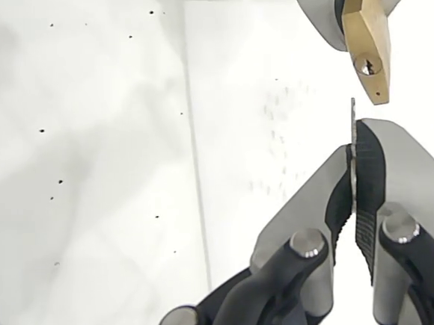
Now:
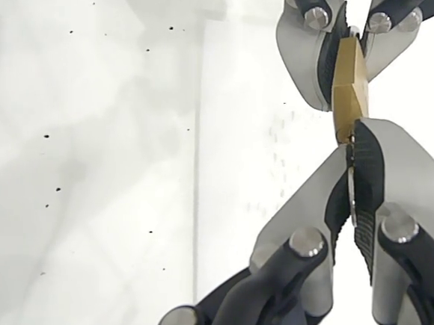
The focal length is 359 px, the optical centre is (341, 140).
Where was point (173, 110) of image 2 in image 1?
[166, 97]
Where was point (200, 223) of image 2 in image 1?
[207, 206]
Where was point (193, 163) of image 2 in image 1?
[193, 147]
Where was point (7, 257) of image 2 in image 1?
[23, 252]
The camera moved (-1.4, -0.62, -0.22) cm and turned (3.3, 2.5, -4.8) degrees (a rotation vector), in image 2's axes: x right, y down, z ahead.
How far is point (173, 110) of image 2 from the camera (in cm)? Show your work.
Match in image 1: (166, 97)
Lens distortion: too large to triangulate
Estimated depth ≈ 24.8 cm
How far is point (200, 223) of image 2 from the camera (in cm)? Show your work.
Match in image 1: (207, 206)
Lens distortion: small
Corrected for the turn = (207, 206) rotated by (-3.3, -2.5, 4.8) degrees = (181, 216)
Parallax in x = 181 − 200 = -19 px
Pixels from centre = 181 − 341 = -160 px
Depth = (focal length × move right − pixels from centre × move ahead) ÷ parallax = (359 × (-1.4) − (-160) × (-0.22)) ÷ (-19) = (-502.6 − 35.2) ÷ (-19) = -537.8 ÷ (-19) = 28.3 cm
